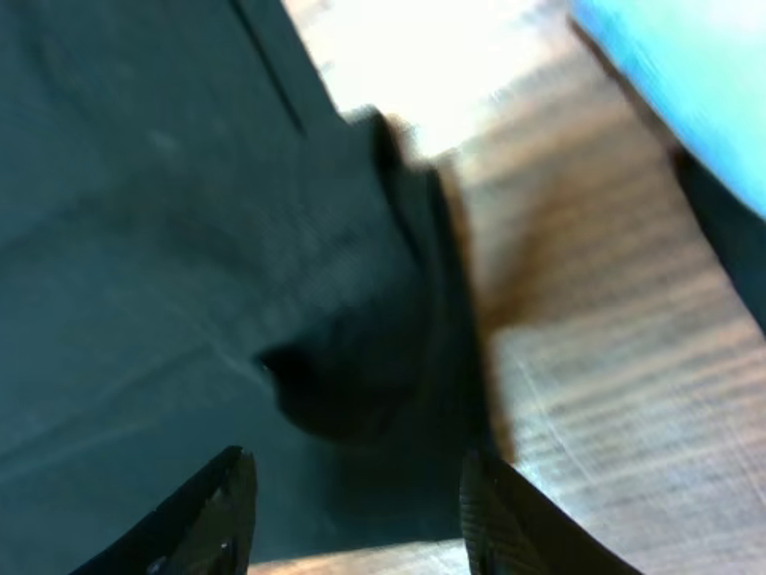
Approach-axis distance from fingertips to the light blue garment @ 749,69, please. [millimeters] Roughly is fine.
=> 23 millimeters
How far laterally do the gripper fingers have to travel to be aligned with the light blue garment @ 749,69, in millimeters? Roughly is fine.
=> right 67 millimeters
